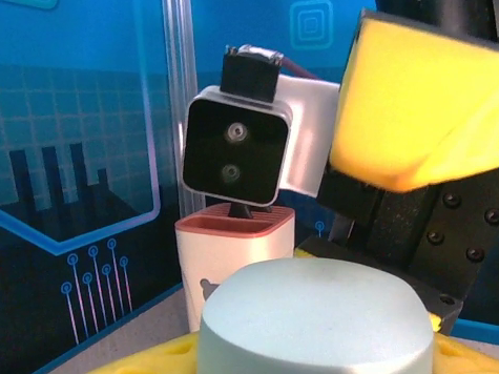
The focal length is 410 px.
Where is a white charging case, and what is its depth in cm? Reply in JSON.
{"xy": [314, 347], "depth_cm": 5.4}
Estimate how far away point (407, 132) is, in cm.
7.6
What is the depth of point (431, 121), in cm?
7.6
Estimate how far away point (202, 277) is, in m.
0.51
